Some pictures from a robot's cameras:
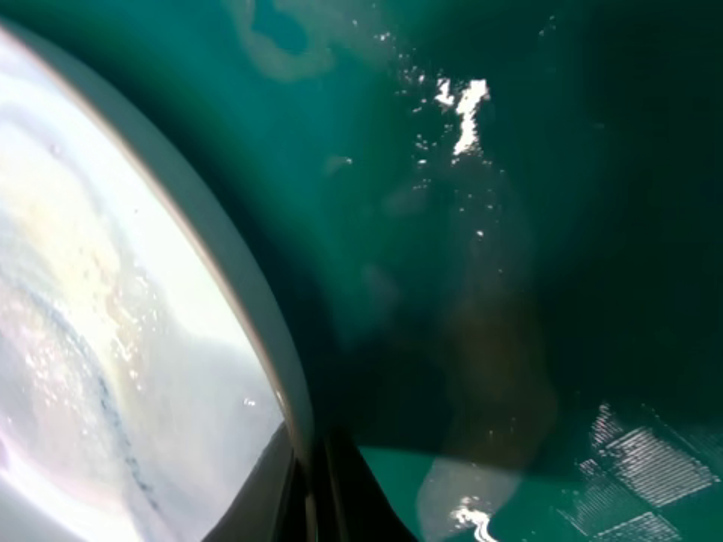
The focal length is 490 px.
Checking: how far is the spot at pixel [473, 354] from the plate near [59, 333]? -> Best guess: 105 mm.
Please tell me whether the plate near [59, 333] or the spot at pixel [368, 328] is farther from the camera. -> The plate near [59, 333] is farther.
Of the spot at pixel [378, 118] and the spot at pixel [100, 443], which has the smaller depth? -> It looks like the spot at pixel [378, 118] is nearer.
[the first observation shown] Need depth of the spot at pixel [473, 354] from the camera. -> It's roughly 83 mm from the lens.
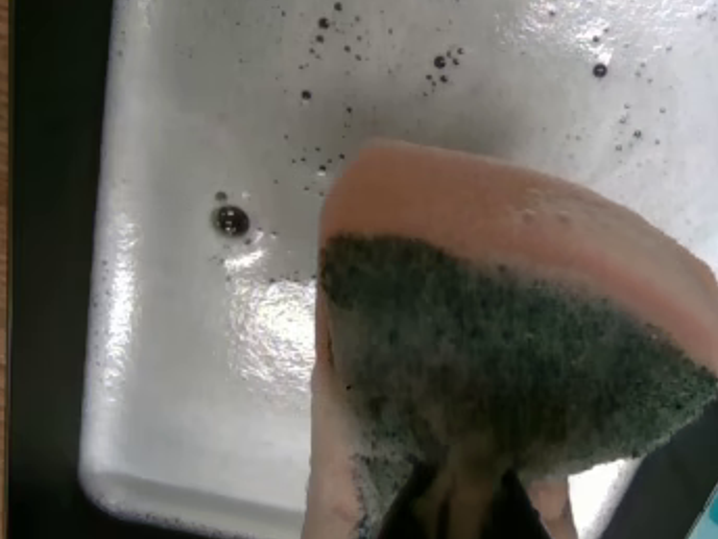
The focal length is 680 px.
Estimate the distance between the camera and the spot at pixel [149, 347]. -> It's about 220 mm away.
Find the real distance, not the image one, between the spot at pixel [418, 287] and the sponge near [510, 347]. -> Estimated: 15 mm.
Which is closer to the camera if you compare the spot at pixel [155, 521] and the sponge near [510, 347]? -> The closer one is the sponge near [510, 347].
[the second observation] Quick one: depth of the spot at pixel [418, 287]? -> Maybe 96 mm.
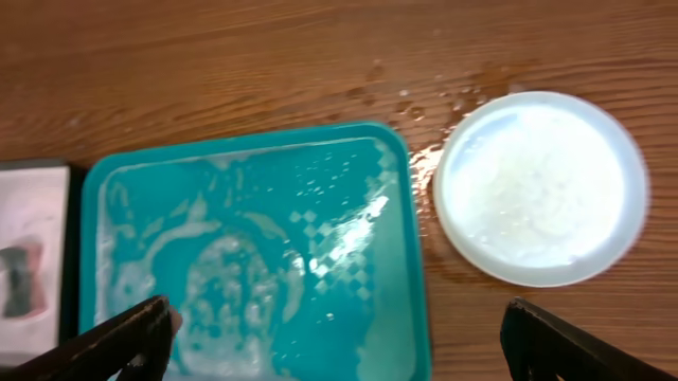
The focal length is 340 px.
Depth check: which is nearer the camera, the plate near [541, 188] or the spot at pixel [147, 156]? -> Looks like the plate near [541, 188].
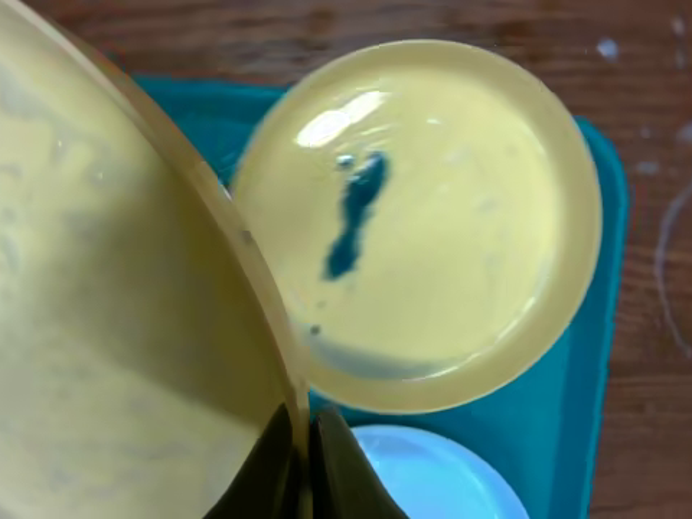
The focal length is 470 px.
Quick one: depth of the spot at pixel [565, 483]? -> 290 mm or so.
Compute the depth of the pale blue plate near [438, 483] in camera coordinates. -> Its depth is about 272 mm.
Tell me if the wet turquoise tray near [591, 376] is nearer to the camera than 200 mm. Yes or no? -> no
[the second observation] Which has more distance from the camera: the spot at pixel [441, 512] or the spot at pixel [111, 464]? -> I think the spot at pixel [111, 464].
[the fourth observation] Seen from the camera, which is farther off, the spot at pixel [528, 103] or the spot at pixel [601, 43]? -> The spot at pixel [601, 43] lies farther out.
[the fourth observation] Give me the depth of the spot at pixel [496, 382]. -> I'd estimate 254 mm.
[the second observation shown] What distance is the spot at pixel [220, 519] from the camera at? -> 247 mm, roughly.
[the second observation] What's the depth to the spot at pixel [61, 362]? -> Roughly 211 mm.
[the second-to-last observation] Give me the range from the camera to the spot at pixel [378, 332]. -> Close to 357 mm.
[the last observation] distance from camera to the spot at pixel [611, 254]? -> Its depth is about 271 mm.
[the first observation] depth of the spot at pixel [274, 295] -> Around 96 mm.
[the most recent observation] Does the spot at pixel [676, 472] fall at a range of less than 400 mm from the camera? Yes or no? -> yes
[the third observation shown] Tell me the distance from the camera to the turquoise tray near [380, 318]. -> Depth: 358 mm.
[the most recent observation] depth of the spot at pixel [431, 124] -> The spot at pixel [431, 124] sits about 243 mm away.
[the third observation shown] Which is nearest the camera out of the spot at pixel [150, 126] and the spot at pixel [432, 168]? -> The spot at pixel [432, 168] is nearer.
